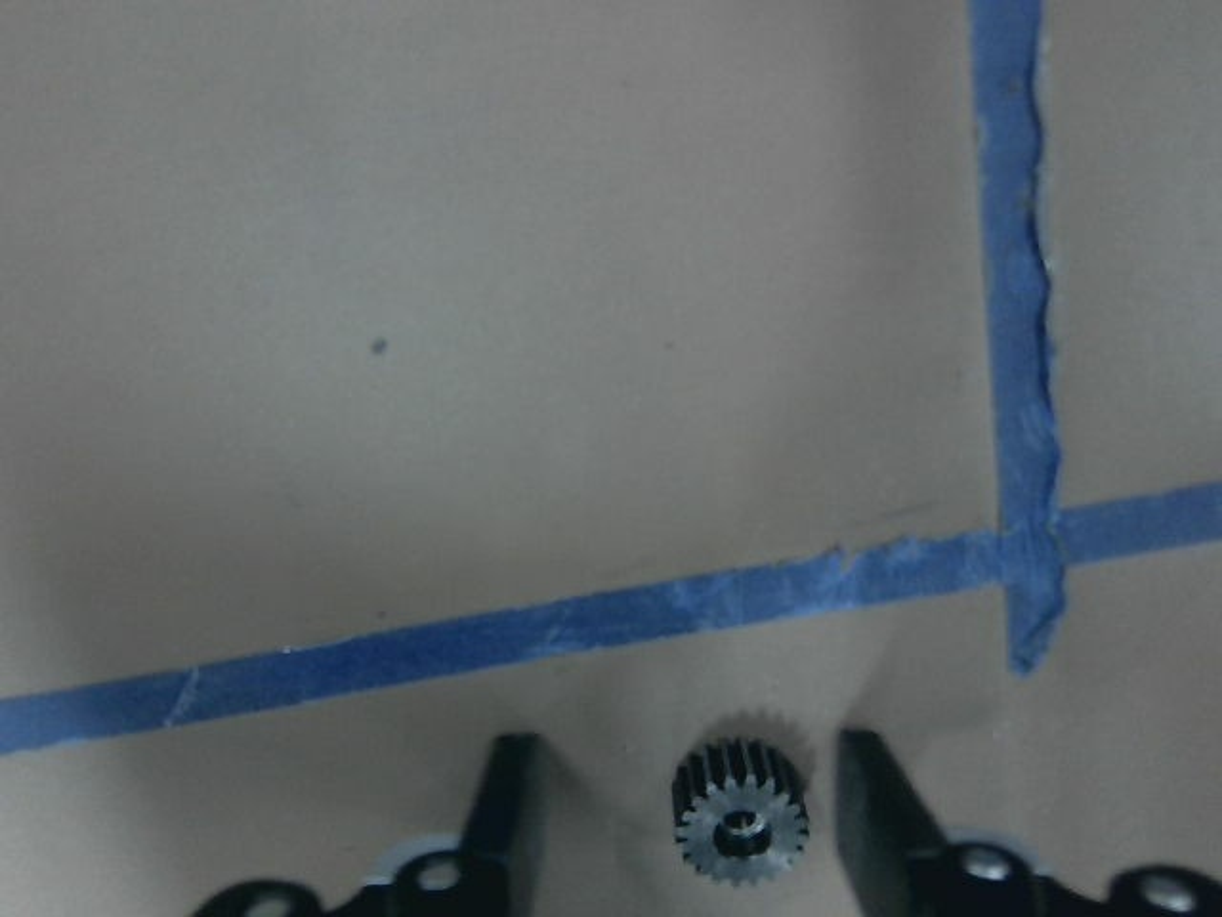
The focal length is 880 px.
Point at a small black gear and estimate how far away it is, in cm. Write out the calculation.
Pixel: (736, 791)
Endpoints: (674, 819), (805, 804)
Apparent size = sqrt((805 - 674)**2 + (819 - 804)**2) = 132 px
True size ~ 2.2 cm
Distance = focal length * true size / apparent size = 880 * 2.2 / 132 = 14.7 cm
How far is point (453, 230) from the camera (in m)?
0.126
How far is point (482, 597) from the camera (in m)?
0.143
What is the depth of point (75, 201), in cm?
12.5
